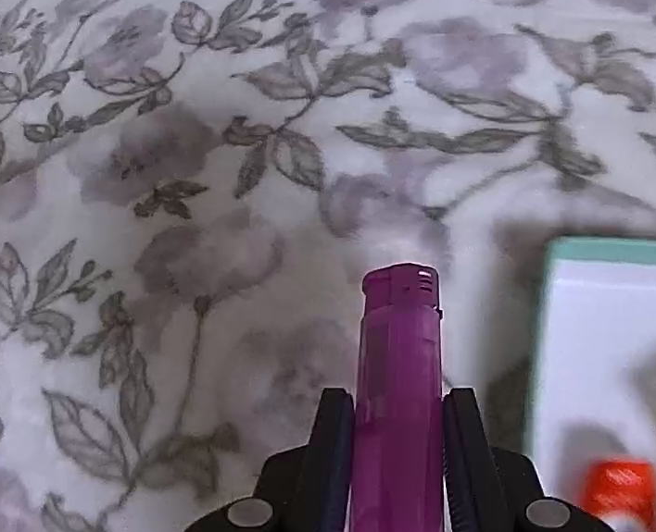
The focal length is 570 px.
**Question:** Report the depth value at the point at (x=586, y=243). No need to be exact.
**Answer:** 18 cm

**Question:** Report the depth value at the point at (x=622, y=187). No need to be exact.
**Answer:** 22 cm

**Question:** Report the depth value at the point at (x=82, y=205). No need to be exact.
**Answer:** 27 cm

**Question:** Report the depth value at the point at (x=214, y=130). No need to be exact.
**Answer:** 27 cm

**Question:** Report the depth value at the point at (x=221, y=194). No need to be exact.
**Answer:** 26 cm

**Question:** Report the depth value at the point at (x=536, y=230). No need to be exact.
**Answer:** 22 cm

